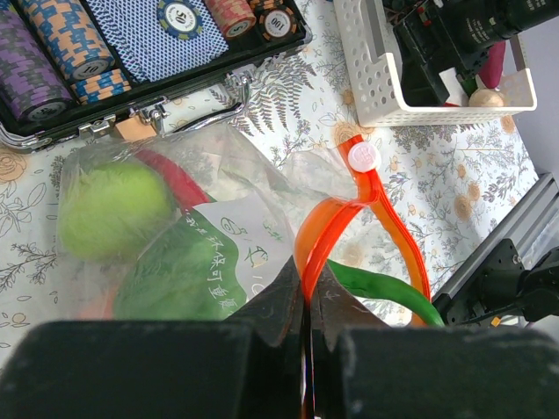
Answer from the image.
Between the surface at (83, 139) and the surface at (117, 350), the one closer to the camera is the surface at (117, 350).
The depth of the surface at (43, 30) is twenty-nine centimetres.
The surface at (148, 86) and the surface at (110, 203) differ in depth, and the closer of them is the surface at (110, 203).
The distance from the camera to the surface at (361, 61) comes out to forty-three centimetres.
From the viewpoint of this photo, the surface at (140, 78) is thirty-three centimetres away.
